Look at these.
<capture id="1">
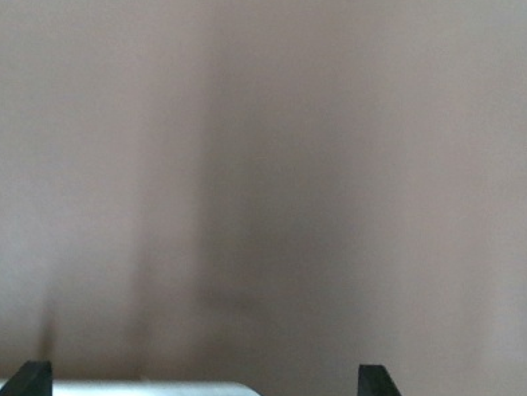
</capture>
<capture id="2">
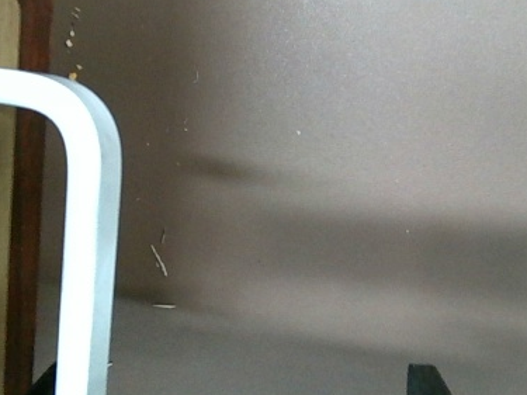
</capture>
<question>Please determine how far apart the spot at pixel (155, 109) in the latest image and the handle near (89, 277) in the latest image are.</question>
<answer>About 162 millimetres, straight-line.</answer>
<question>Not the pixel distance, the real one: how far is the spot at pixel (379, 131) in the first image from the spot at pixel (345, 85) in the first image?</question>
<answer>~52 millimetres</answer>
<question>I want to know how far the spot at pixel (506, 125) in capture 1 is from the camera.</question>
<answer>Depth: 512 millimetres.</answer>
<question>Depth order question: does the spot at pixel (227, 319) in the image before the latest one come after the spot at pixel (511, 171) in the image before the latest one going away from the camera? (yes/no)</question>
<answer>no</answer>
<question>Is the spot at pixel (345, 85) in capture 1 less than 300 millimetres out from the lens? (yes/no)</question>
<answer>no</answer>
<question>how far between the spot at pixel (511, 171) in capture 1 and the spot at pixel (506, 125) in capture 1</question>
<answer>roughly 45 millimetres</answer>
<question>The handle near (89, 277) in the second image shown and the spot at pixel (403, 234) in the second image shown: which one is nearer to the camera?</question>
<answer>The handle near (89, 277) in the second image shown, I think.</answer>
